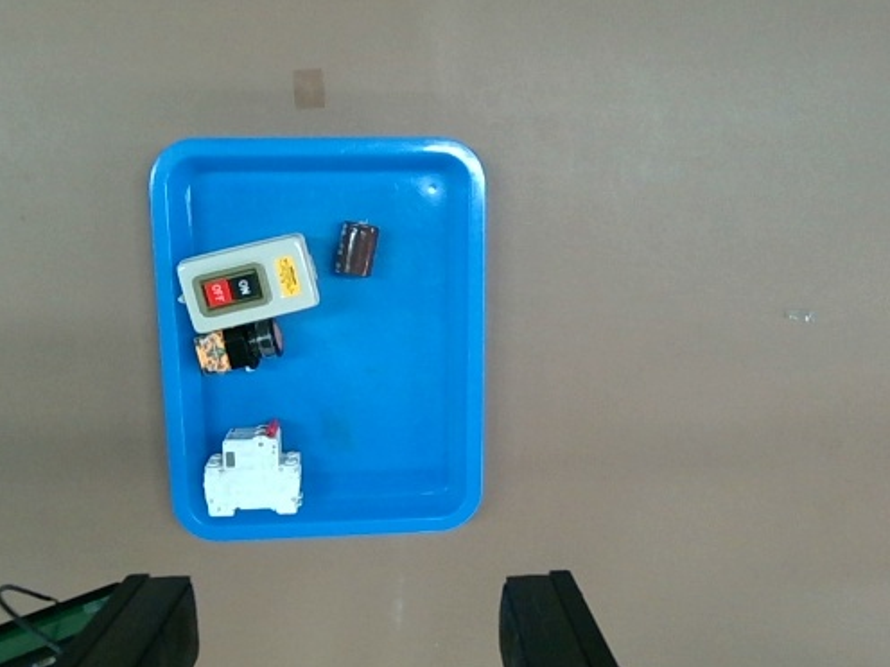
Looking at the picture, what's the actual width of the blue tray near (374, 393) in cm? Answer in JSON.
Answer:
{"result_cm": 26.3}
